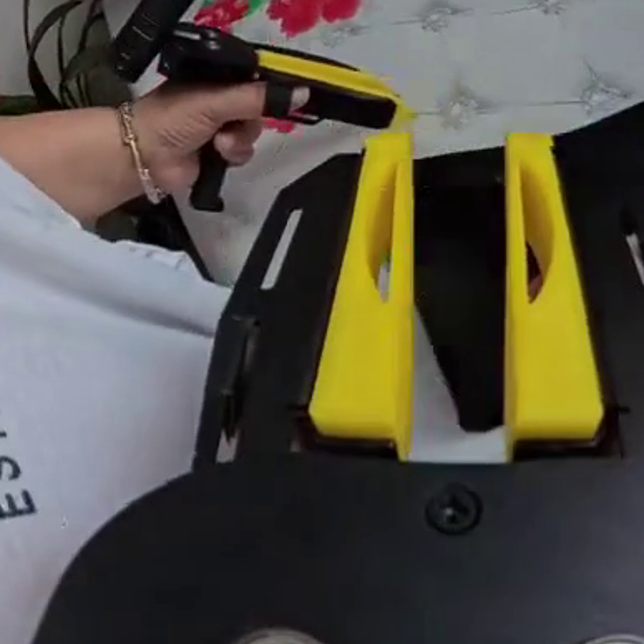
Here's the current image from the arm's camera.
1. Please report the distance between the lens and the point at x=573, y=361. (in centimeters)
The distance from the camera to the point at x=573, y=361 comes out to 6.5 cm.
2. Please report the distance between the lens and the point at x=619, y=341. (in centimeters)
The distance from the camera to the point at x=619, y=341 comes out to 6.5 cm.
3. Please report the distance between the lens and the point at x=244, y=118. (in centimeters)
The distance from the camera to the point at x=244, y=118 comes out to 28.7 cm.
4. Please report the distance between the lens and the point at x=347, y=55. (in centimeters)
The distance from the camera to the point at x=347, y=55 comes out to 40.2 cm.
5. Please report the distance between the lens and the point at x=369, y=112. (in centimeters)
The distance from the camera to the point at x=369, y=112 comes out to 29.9 cm.
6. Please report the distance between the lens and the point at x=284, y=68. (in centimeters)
The distance from the camera to the point at x=284, y=68 comes out to 27.1 cm.
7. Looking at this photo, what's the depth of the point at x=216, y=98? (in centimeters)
Relative to the camera, the point at x=216, y=98 sits at a depth of 27.6 cm.
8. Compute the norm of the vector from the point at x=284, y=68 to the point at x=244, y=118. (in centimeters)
The straight-line distance between the point at x=284, y=68 and the point at x=244, y=118 is 4.2 cm.
